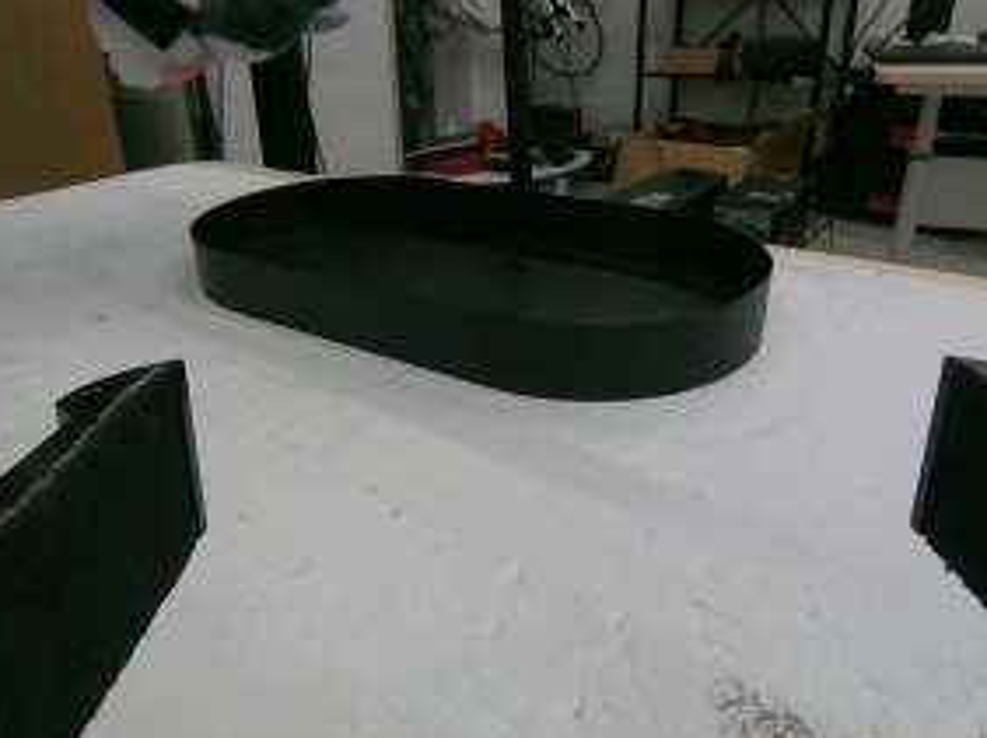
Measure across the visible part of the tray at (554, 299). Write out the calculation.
Physical span ≈ 24.9 cm
Edge pixels: (198, 249), (763, 325)
Span in pixels = sqrt((763 - 198)^2 + (325 - 249)^2) = 570 px
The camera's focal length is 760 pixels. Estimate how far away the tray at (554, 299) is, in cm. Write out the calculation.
Distance from the camera = focal length * physical span / span in pixels = 760 * 24.9 / 570 = 33.2 cm
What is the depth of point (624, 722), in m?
0.151
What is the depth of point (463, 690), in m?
0.160
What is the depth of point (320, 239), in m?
0.455
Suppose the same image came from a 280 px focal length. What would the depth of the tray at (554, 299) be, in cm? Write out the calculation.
Distance from the camera = focal length * physical span / span in pixels = 280 * 24.9 / 570 = 12.2 cm
